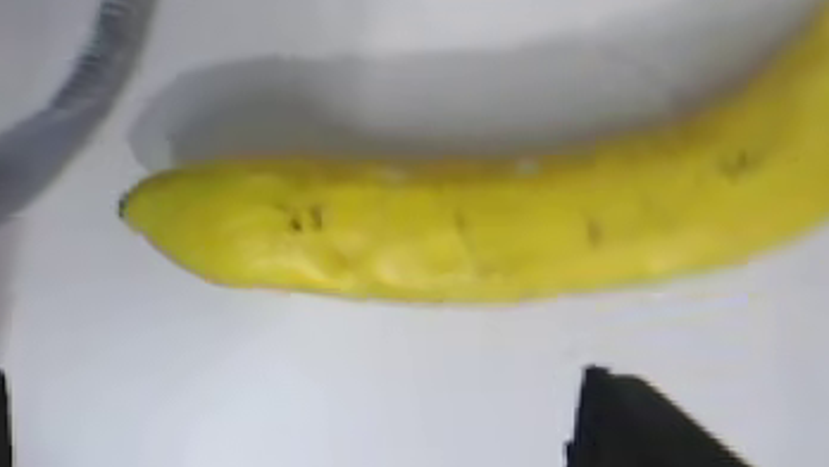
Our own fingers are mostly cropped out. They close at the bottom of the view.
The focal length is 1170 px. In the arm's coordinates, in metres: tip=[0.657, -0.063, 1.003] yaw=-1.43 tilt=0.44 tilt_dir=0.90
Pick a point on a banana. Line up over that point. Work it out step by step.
Banana: at (577, 198)
Going straight down, the gripper lands at: (478, 246)
Offset right in the image ≈ 0.022 m
Offset up in the image ≈ 0.011 m
Image right, in the arm's axes = (cos(yaw), sin(yaw)) = (cos(-1.43), sin(-1.43)) = (0.140, -0.990)
Image up, in the arm's axes = (-sin(yaw), cos(yaw)) = (0.990, 0.140)
Move = offset right * image right + offset up * image up = 0.022 * (0.140, -0.990) + 0.011 * (0.990, 0.140) = (0.014, -0.020) m
Goal = tip + move = (0.657, -0.063) + (0.014, -0.020) = (0.671, -0.083) m
Distance to move = sqrt(0.014^2 + (-0.020)^2) = 0.024 m
Lined up before the move (within 0.02 m)? 0.024 >= 0.02, so no
